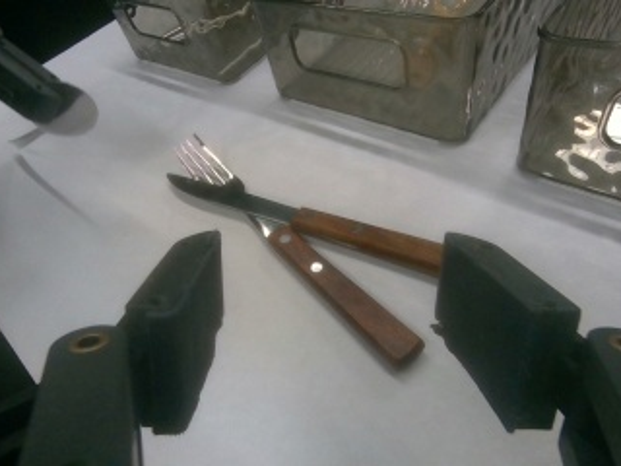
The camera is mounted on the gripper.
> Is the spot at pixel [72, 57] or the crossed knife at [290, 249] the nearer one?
the crossed knife at [290, 249]
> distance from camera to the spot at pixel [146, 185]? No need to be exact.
approximately 0.29 m
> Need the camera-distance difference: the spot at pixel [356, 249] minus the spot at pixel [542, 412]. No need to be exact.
approximately 0.14 m
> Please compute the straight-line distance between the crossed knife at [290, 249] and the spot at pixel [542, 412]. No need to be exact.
approximately 0.15 m
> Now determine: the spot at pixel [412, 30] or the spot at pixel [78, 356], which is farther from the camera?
the spot at pixel [412, 30]
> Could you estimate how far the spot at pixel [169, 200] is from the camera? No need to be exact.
approximately 0.28 m
